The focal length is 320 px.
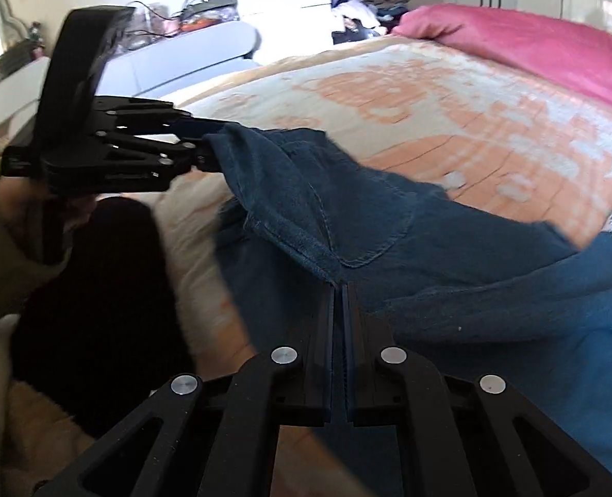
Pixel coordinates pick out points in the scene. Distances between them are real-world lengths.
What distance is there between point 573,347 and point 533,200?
0.165 m

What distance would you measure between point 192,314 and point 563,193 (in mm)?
378

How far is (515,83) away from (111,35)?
70.8cm

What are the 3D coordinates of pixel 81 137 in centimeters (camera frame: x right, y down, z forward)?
(-13.9, -6.2, 14.9)

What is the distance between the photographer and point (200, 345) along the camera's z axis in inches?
8.89

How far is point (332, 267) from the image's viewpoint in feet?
0.456

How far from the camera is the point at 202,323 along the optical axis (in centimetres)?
23.9

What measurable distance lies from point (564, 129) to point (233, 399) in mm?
546

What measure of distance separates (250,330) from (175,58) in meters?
1.323

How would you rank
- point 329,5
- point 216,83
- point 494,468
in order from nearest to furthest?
1. point 494,468
2. point 216,83
3. point 329,5

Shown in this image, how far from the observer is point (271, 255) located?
0.233m

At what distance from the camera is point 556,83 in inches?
20.77

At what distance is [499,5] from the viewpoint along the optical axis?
1990 millimetres

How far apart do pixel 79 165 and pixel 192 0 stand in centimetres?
170.2

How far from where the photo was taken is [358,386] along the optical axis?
72 mm

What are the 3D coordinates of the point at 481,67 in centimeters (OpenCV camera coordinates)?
(40.4, -41.6, 56.9)

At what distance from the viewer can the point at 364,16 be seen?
149.5cm

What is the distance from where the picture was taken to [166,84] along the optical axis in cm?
112.1

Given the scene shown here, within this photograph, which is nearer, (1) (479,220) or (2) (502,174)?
(1) (479,220)

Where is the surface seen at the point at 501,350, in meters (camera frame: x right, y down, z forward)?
(0.112, 0.063, 0.153)

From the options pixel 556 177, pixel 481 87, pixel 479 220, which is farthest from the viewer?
pixel 481 87

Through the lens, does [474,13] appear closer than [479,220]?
No
